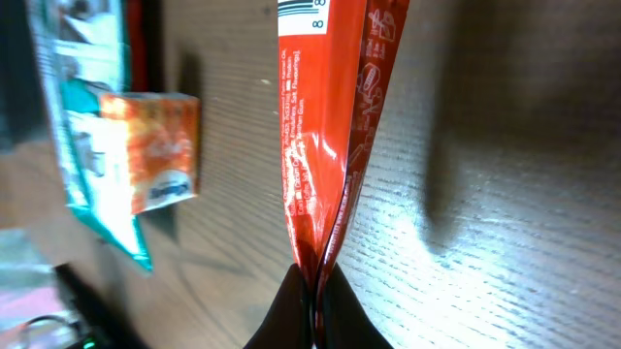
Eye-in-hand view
Query: Give an estimate of the distance between the spot at pixel (367, 116) and the red packet seen at (330, 115).
Result: 0.3 inches
Query: Give an estimate of the distance between the spot at pixel (289, 128) and the spot at pixel (275, 211).
Result: 4.8 inches
Query: Give an estimate of the distance between the spot at pixel (298, 316) and the spot at pixel (508, 251).
Result: 3.7 inches
Query: Give an estimate of the distance between the spot at pixel (310, 148) and the spot at pixel (127, 227).
Result: 9.0 inches
Query: Depth estimate for the red packet seen at (330, 115), please.
Result: 2.5 inches
Query: The spot at pixel (298, 316) or the spot at pixel (127, 227): which one is farther away from the camera?
Result: the spot at pixel (127, 227)
Query: For the spot at pixel (367, 116) and the spot at pixel (275, 211), which is farther from the camera?
Result: the spot at pixel (275, 211)
Query: What is the depth value of the spot at pixel (310, 148)?
Result: 2.7 inches
